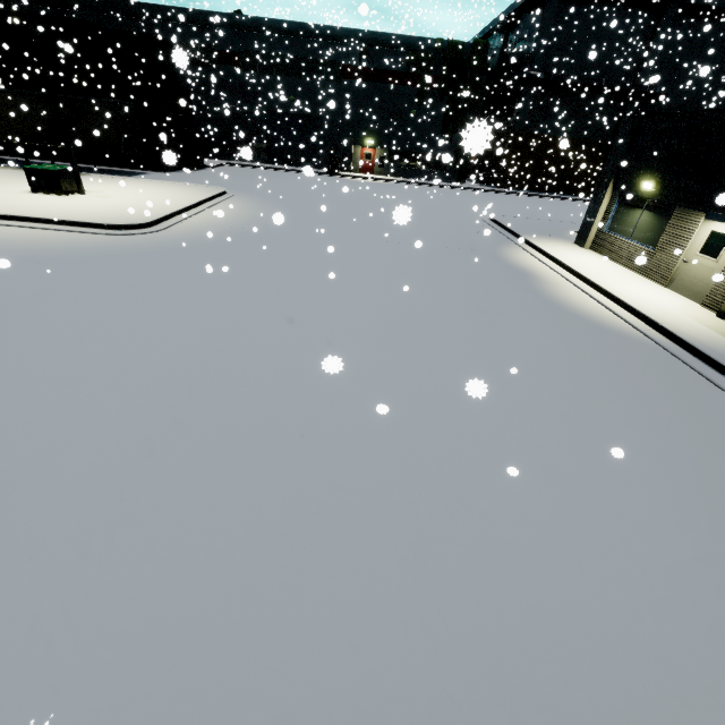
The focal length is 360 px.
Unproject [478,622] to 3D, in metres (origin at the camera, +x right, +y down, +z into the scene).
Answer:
(1.05, 2.36, 3.29)

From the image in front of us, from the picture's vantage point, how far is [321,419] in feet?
17.6

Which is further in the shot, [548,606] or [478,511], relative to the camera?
[478,511]

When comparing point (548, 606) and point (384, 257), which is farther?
point (384, 257)

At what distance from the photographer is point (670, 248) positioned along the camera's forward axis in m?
12.0

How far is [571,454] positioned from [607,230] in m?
14.0

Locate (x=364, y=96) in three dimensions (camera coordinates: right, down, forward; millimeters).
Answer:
(157, -24526, 33469)

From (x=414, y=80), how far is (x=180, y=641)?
1626 inches

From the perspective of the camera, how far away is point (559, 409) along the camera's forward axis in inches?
242

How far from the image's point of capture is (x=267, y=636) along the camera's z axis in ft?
9.99

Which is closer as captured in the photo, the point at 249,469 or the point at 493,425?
the point at 249,469

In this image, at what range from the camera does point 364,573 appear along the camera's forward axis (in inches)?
140

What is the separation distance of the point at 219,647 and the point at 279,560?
81 cm

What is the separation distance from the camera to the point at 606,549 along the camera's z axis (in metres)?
4.00

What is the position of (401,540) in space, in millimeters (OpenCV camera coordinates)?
(418, 1910, 3881)

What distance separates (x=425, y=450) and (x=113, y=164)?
105 feet

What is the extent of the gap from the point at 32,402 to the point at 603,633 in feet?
24.1

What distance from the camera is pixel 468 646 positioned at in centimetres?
312

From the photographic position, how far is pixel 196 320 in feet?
25.2

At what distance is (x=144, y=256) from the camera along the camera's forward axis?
10.7 meters

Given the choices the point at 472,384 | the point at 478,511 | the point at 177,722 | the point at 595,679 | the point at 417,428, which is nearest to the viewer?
the point at 472,384

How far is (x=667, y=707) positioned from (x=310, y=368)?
5.60 m

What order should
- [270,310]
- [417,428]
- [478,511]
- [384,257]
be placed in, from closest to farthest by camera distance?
1. [478,511]
2. [417,428]
3. [270,310]
4. [384,257]
